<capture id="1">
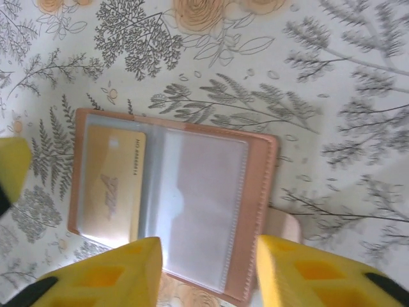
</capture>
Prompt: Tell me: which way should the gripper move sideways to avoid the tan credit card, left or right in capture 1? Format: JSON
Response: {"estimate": "right"}

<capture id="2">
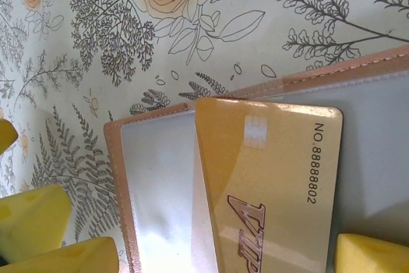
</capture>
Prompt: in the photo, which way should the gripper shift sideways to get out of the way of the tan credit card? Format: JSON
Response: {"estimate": "left"}

